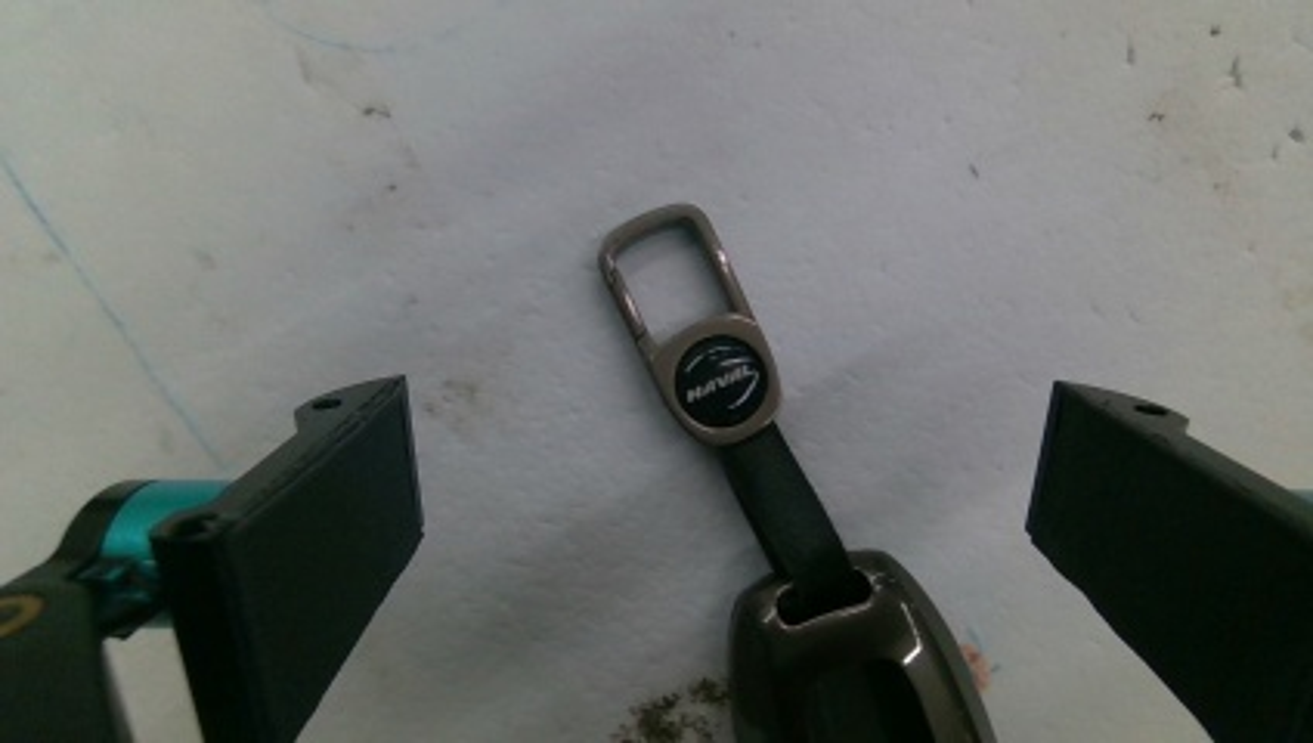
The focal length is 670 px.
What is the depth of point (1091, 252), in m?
0.128
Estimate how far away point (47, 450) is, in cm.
12.1
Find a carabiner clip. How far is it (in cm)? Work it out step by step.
Position in the image: (713, 363)
Endpoints: (639, 216), (748, 435)
Span in pixels = sqrt((748 - 639)^2 + (435 - 216)^2) = 245 px
True span ≈ 4.4 cm
Distance = focal length * true span / span in pixels = 670 * 4.4 / 245 = 12.0 cm
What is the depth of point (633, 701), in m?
0.123
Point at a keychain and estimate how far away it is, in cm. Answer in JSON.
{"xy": [850, 673], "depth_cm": 10.8}
